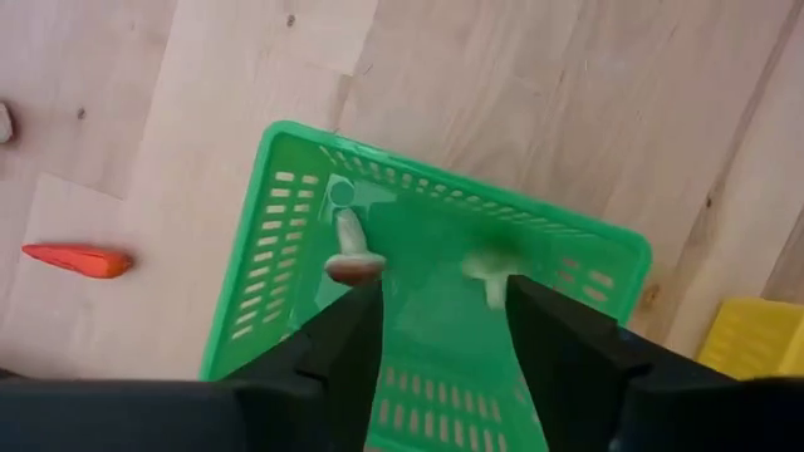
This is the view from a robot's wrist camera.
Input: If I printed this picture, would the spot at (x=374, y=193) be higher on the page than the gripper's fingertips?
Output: Yes
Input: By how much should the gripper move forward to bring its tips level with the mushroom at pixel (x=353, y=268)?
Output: 6.7 centimetres
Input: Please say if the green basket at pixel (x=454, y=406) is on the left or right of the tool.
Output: Right
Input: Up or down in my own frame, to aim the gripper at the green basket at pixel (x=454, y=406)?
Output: Down
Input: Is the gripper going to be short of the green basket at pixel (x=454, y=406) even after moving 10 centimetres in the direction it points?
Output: No
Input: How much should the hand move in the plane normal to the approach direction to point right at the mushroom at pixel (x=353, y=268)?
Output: 3.3 centimetres to the left, then 2.2 centimetres down
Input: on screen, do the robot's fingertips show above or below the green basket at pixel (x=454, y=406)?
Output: Above
